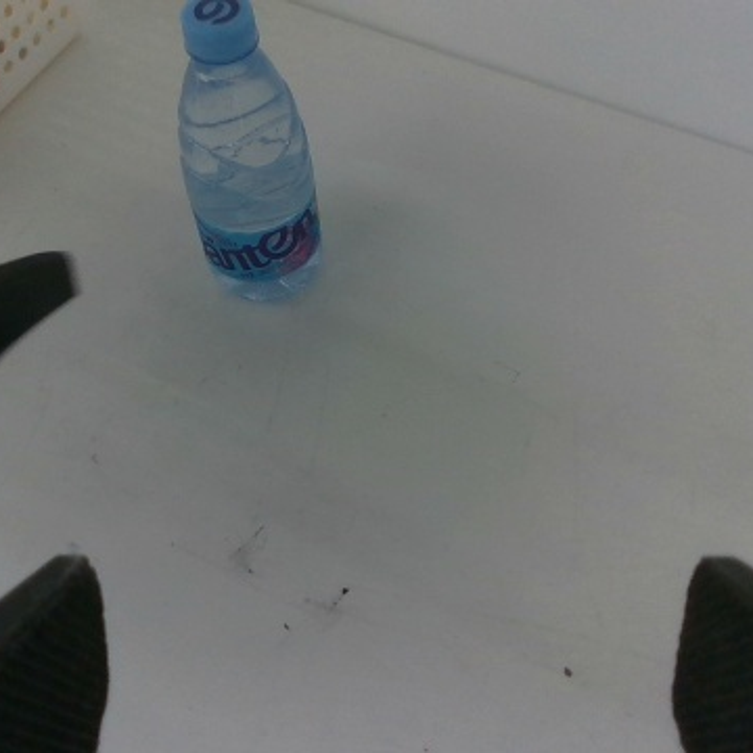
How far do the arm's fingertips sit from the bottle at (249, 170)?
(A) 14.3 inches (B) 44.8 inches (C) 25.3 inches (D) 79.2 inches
(A) 14.3 inches
